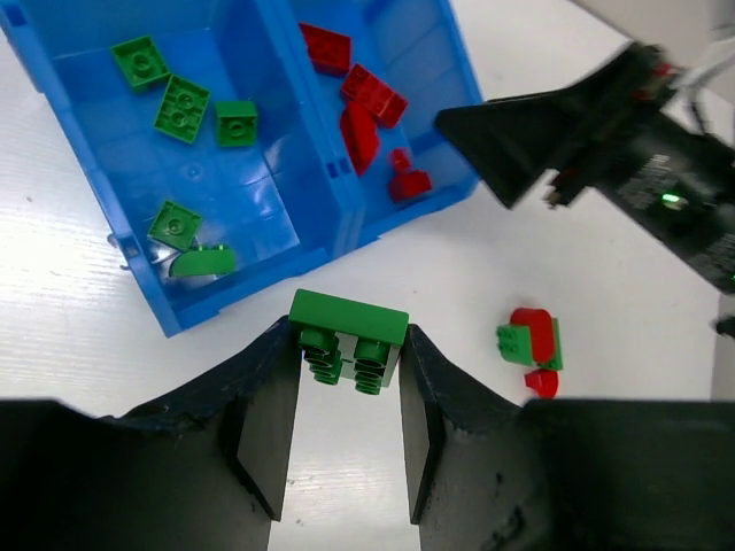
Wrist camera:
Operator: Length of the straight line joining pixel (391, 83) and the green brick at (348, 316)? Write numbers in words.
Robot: forty centimetres
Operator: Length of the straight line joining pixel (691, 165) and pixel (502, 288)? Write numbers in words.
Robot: thirty centimetres
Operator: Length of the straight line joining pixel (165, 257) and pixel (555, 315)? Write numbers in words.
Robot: forty-six centimetres
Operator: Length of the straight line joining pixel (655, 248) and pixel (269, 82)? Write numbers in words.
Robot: sixty-two centimetres
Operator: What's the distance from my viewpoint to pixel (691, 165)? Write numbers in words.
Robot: twenty-five centimetres
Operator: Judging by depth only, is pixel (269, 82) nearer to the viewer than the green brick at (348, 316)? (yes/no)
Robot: no
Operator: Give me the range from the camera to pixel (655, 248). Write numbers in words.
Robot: sixty-seven centimetres
